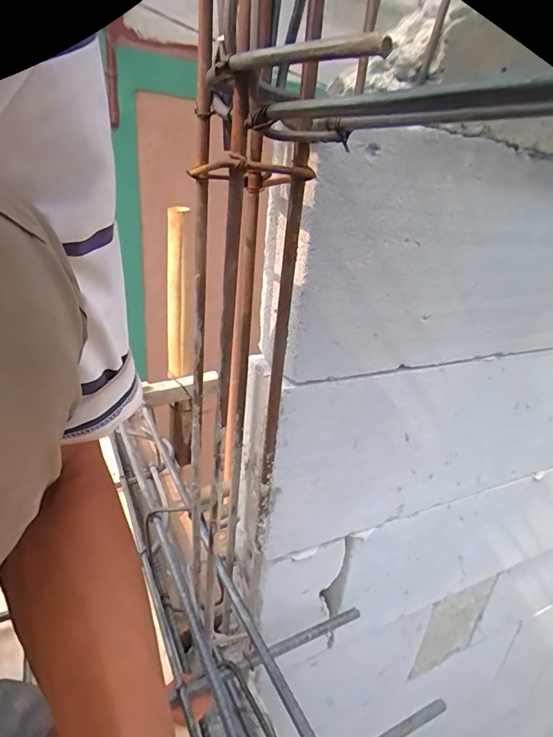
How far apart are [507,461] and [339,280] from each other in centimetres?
40.7

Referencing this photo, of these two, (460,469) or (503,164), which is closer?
(503,164)

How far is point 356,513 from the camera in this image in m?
0.49

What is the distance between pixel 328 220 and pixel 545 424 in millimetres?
455

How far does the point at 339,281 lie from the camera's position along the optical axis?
34.7 cm

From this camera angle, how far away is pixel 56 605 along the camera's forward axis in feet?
0.83

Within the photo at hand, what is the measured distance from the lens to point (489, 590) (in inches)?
29.26

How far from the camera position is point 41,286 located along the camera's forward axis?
0.476 ft

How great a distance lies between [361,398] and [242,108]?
263 millimetres

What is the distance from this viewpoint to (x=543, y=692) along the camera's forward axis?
4.280ft

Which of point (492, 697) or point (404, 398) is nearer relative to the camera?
point (404, 398)

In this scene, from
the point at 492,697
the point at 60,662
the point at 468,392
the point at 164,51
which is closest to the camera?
the point at 60,662

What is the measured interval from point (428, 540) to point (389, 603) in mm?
107

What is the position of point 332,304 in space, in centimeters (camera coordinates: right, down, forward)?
(4.4, -5.1, 35.3)

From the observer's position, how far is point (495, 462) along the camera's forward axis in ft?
1.91

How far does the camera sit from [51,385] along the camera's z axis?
0.14 meters

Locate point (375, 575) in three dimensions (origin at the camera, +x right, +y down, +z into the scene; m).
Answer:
(0.125, 0.261, 0.560)

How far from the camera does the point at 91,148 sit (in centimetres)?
19.3

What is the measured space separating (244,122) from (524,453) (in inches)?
22.27

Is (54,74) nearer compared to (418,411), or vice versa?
(54,74)

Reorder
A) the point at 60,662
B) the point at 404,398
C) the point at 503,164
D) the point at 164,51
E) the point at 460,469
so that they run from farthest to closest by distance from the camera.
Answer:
the point at 460,469 > the point at 404,398 > the point at 503,164 > the point at 164,51 > the point at 60,662

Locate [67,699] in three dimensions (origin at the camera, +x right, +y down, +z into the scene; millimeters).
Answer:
(-113, 178, 239)

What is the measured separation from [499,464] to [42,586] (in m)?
0.54
